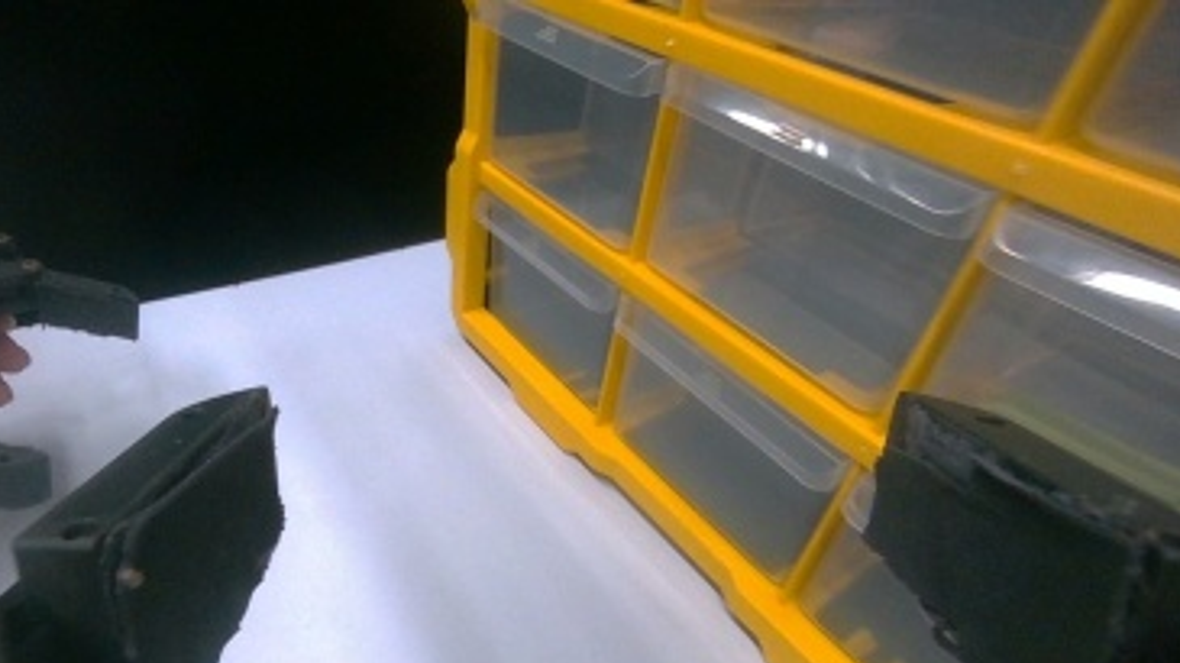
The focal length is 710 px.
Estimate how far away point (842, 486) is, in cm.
24.1
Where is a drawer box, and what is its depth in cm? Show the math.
Position in the image: (816, 228)
Edge pixels: (753, 332), (837, 129)
Apparent span = √((837 − 753)² + (332 − 129)²) = 220 px
True span ≈ 7.7 cm
Depth = focal length × true span ÷ apparent span = 710 × 7.7 ÷ 220 = 24.9 cm
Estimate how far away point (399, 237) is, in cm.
54.5
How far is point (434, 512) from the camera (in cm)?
34.3
